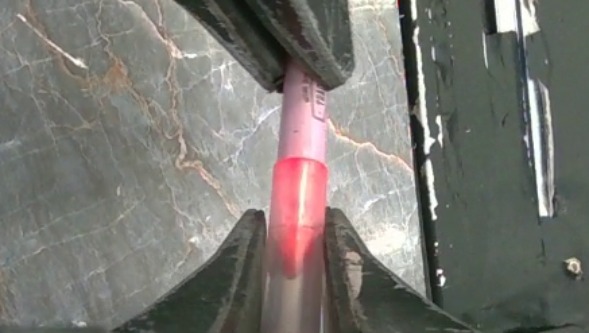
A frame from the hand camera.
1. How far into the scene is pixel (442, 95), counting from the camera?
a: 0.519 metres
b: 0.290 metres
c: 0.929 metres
b
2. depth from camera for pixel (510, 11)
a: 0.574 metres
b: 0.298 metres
b
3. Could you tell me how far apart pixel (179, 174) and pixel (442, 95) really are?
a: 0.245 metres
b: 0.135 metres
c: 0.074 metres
b
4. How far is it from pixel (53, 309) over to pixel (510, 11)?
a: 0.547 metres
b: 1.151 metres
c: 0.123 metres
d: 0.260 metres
d
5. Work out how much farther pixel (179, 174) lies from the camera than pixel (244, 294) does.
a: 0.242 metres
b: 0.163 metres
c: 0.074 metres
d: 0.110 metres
b
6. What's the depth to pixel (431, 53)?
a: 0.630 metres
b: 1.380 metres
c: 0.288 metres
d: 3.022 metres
c
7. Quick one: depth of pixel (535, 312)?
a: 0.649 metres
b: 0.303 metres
b
